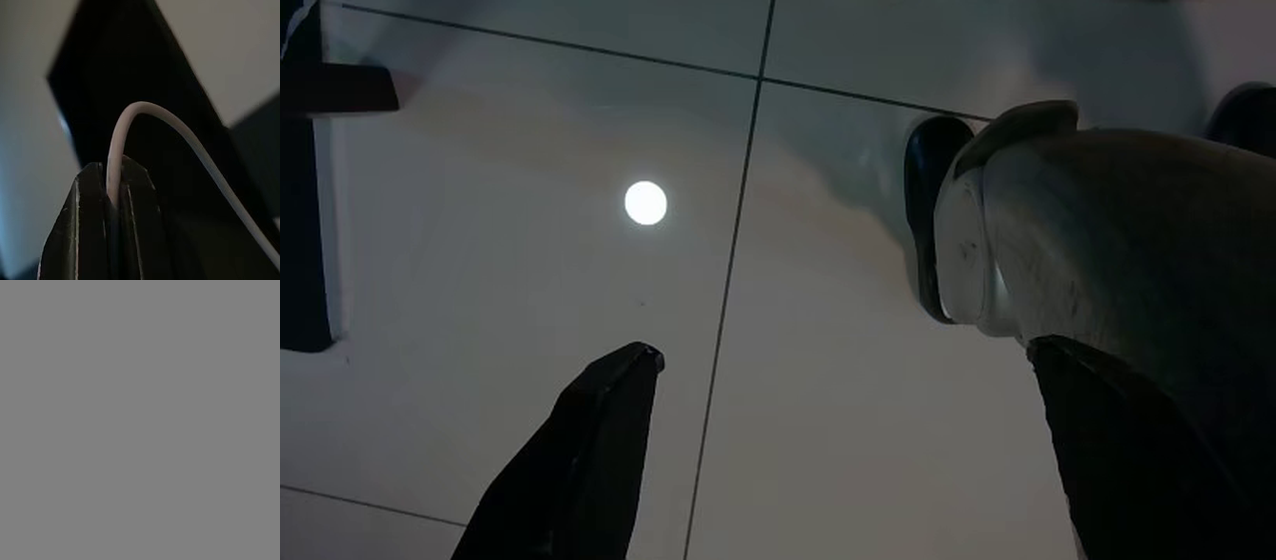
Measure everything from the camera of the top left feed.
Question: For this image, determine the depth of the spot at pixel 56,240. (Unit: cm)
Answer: 8 cm

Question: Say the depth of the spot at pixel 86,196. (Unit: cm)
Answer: 8 cm

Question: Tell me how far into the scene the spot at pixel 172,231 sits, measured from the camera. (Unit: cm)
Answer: 8 cm

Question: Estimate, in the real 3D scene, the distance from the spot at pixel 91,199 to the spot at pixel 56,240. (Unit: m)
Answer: 0.01 m

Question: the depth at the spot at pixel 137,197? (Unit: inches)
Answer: 3 in

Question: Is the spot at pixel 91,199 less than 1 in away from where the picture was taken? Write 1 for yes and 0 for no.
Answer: 0

